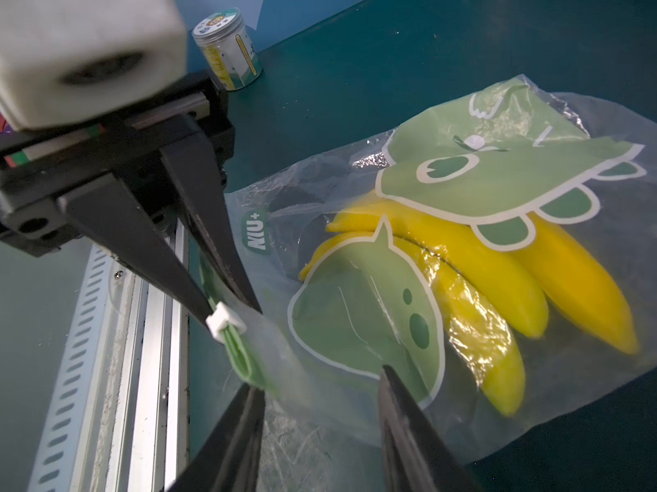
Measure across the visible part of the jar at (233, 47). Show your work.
Actual size ≈ 8.6 cm
Opposite edges: (205, 59), (251, 41)
Apparent size = √((251 - 205)² + (59 - 41)²) = 49 px
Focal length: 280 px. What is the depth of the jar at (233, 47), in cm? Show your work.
Depth = focal length · actual size / apparent size = 280 · 8.6 / 49 = 49.1 cm
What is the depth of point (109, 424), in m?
0.23
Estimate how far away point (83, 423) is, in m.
0.24
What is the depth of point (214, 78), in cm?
11.8
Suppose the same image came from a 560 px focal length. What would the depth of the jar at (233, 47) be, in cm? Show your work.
Depth = focal length · actual size / apparent size = 560 · 8.6 / 49 = 98.3 cm
